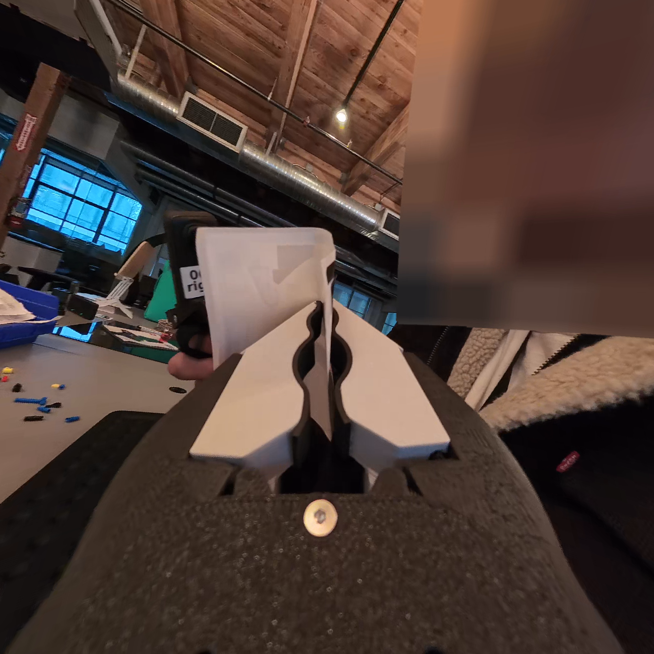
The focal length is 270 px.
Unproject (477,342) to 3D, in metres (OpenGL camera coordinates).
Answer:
(0.149, -0.016, -0.272)

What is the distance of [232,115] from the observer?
381.3 centimetres

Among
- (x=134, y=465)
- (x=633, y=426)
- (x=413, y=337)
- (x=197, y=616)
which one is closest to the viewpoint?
(x=197, y=616)

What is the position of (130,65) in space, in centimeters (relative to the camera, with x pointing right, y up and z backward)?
(-206.0, 274.8, -288.4)

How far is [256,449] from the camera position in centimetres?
6.5

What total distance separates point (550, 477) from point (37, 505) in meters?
0.366

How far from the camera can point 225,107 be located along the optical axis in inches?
148.40

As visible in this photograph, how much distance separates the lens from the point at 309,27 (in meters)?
2.290

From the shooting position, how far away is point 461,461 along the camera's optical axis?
6.3cm

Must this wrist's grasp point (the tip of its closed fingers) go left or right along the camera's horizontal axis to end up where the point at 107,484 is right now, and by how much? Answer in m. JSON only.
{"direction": "left", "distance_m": 0.197}

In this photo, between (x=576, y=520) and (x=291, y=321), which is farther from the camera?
(x=576, y=520)

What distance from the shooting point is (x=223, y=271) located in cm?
12.5

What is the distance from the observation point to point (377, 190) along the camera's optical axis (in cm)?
447.5

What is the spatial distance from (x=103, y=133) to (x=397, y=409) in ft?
21.611

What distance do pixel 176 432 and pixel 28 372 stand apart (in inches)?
22.96

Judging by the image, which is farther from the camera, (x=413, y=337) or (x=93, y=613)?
(x=413, y=337)

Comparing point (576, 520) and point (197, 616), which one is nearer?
point (197, 616)

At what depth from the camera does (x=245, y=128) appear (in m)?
3.168

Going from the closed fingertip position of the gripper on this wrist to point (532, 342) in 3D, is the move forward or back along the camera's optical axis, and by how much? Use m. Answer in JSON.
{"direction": "forward", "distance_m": 0.088}

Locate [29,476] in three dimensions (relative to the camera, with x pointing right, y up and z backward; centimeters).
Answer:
(-27.7, -13.9, -25.5)

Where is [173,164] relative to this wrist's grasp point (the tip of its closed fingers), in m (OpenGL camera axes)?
(-2.712, 2.861, -4.708)

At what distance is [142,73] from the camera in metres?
3.329

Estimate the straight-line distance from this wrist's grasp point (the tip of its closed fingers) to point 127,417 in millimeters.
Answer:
377

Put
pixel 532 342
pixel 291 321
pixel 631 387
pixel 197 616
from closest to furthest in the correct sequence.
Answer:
pixel 197 616, pixel 291 321, pixel 631 387, pixel 532 342

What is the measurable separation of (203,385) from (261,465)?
1.25 inches

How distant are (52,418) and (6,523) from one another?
20.6cm
